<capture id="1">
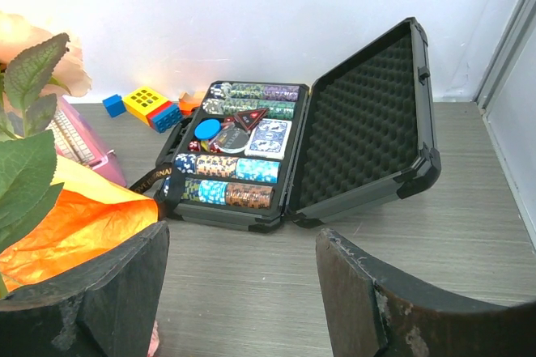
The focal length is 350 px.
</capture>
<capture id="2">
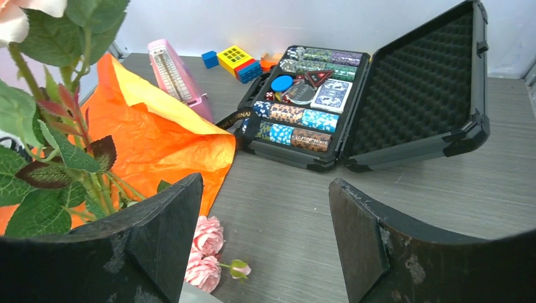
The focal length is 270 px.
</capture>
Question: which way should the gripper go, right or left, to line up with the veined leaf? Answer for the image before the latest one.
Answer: left

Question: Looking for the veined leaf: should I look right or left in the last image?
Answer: left

